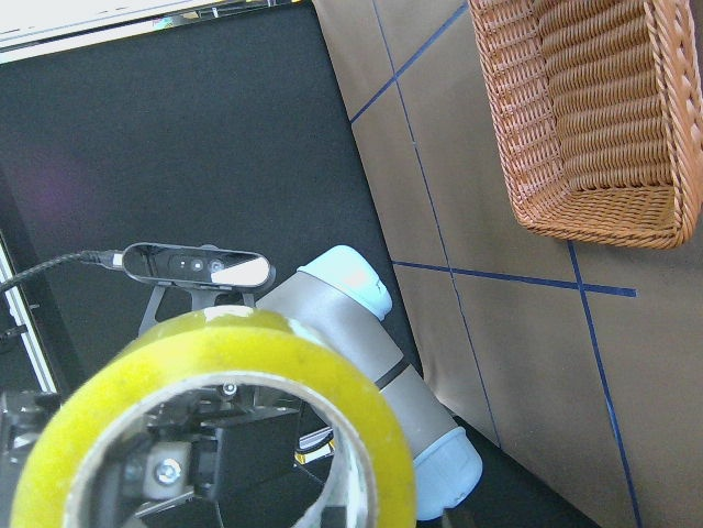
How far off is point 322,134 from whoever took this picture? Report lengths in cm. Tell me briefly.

Relative to the camera, point 322,134 sits at a depth of 141.6 centimetres.

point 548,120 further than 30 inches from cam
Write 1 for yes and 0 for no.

0

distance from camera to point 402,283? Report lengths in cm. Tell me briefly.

In this image, the depth of point 402,283 is roughly 139.1 centimetres.

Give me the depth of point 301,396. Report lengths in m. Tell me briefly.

Measured from the camera, point 301,396 is 0.166 metres away.

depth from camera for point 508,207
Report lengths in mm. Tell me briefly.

Point 508,207 has a depth from the camera of 755 millimetres.

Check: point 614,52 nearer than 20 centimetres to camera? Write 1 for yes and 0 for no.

0

